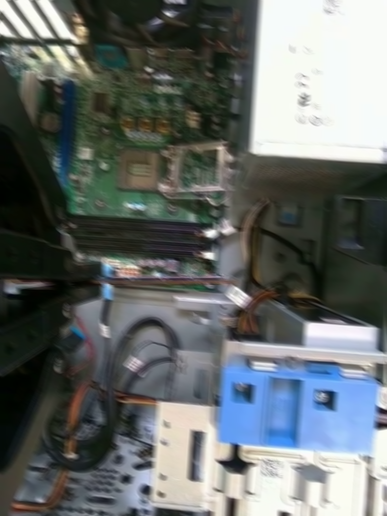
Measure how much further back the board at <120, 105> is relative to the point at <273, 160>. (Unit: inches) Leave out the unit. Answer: 5.5
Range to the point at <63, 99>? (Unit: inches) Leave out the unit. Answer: 12.9
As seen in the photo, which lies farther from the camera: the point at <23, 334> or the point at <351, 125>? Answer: point at <351, 125>
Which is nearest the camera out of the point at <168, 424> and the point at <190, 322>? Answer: point at <168, 424>
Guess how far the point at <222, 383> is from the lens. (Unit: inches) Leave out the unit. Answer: 6.7
